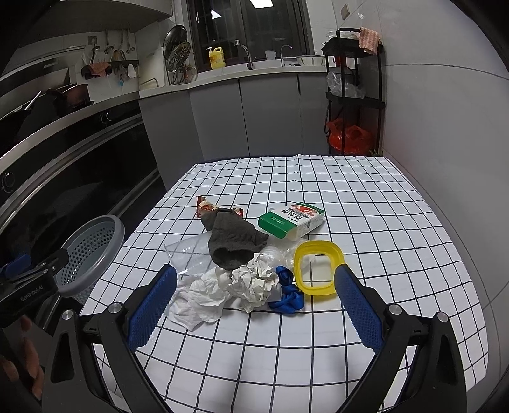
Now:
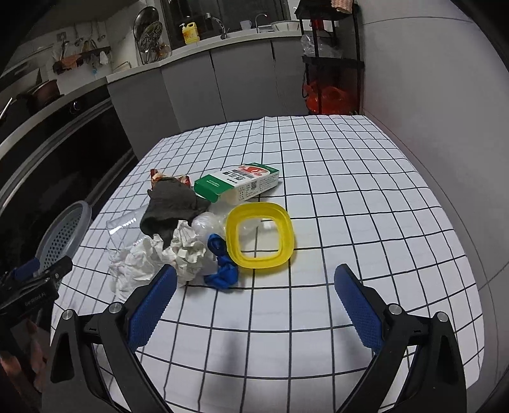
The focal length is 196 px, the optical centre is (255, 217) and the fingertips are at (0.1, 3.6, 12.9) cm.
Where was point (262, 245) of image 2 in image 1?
[316, 276]
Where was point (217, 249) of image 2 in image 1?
[285, 279]
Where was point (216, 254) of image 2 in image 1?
[281, 283]
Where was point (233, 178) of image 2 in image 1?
[292, 216]
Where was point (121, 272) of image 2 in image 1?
[181, 297]
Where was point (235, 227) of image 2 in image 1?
[298, 261]
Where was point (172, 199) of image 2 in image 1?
[233, 230]
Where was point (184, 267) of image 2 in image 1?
[261, 295]
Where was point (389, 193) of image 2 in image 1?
[412, 233]
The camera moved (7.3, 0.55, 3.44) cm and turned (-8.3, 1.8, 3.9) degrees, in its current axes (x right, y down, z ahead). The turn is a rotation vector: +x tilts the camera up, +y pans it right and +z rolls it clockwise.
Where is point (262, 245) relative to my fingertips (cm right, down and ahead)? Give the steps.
Match in image 1: (316, 276)
Lens distortion: too large to triangulate
Depth ≈ 23.3 cm
Right of the camera = (x - centre x) * depth / focal length = (262 - 255) * 23.3 / 196 = 0.8 cm
Down from the camera = (y - centre y) * depth / focal length = (245 - 217) * 23.3 / 196 = 3.3 cm
Offset = (right, down, depth) - fingertips = (0.8, 3.3, 23.3) - (0.1, 3.6, 12.9) = (0.7, -0.3, 10.4) cm
Between the fingers? no
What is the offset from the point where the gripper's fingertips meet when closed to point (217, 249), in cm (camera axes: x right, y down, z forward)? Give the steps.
Match in image 1: (285, 279)
Lens distortion: small
Without the rotation = (285, 279) rotated by (8.3, -1.8, -3.9) degrees = (281, 247)
Disparity in x = 281 - 217 = 64 px
Pixels from centre = 281 - 255 = 26 px
Depth = (focal length * move right - pixels from centre * move ahead) / disparity = (196 * 7.3 - 26 * 3.44) / 64 = (1430.8 - 89.44) / 64 = 1341.36 / 64 = 21.0 cm
Right of the camera = (x - centre x) * depth / focal length = (217 - 255) * 21.0 / 196 = -4.1 cm
Down from the camera = (y - centre y) * depth / focal length = (249 - 217) * 21.0 / 196 = 3.4 cm
Offset = (right, down, depth) - fingertips = (-4.1, 3.4, 21.0) - (0.1, 3.6, 12.9) = (-4.2, -0.2, 8.1) cm
Between the fingers? no
